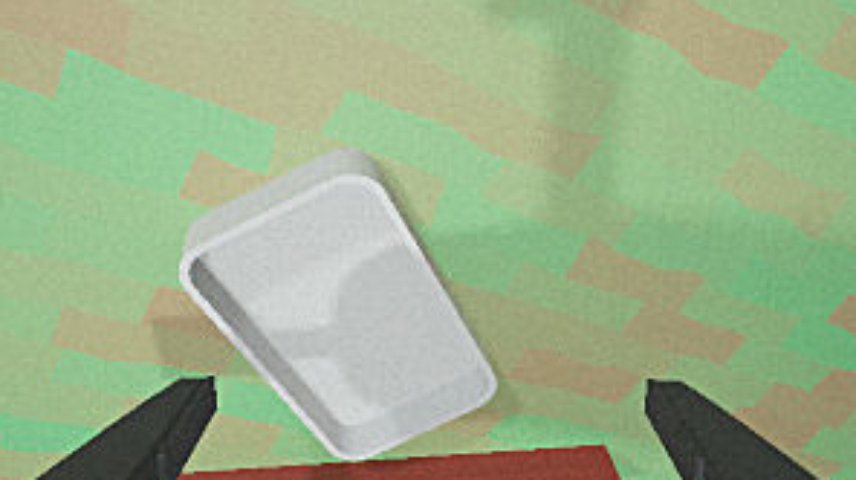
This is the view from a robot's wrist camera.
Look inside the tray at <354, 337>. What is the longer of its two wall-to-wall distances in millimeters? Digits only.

91

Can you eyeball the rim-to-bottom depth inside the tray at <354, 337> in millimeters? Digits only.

12

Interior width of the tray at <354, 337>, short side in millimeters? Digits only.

53

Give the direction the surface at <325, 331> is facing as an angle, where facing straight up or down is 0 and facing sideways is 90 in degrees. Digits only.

0

